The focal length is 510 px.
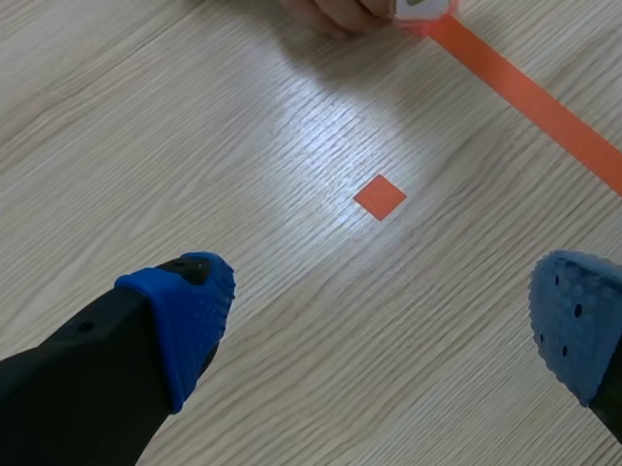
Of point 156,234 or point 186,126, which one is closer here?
point 156,234

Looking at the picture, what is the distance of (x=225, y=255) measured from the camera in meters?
0.264

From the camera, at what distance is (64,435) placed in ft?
0.253

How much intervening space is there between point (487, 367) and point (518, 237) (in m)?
0.066

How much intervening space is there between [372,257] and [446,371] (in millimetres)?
65

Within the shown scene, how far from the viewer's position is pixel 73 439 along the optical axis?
0.079 m

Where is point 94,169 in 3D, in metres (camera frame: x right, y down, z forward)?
(-0.120, -0.035, 0.292)

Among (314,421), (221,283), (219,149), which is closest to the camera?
(221,283)

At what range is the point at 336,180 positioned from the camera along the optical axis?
0.888 ft

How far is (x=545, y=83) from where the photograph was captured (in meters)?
0.275

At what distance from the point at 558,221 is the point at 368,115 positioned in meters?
0.114

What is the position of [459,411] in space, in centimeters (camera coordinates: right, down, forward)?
(6.7, 8.1, 22.4)

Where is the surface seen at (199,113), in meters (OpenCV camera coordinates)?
(-0.062, -0.067, 0.296)

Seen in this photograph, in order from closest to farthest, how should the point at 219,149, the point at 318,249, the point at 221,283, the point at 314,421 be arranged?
the point at 221,283 → the point at 314,421 → the point at 318,249 → the point at 219,149

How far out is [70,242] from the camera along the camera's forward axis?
27.8cm

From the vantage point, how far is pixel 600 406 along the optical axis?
97 mm

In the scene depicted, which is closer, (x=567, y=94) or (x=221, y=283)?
(x=221, y=283)

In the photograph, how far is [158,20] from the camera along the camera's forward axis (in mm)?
323

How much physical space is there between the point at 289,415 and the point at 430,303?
84 mm

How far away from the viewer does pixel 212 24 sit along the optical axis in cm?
31.6

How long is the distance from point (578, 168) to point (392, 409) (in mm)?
154

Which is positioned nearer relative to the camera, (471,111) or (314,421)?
(314,421)

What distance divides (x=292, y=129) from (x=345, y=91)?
3.7cm
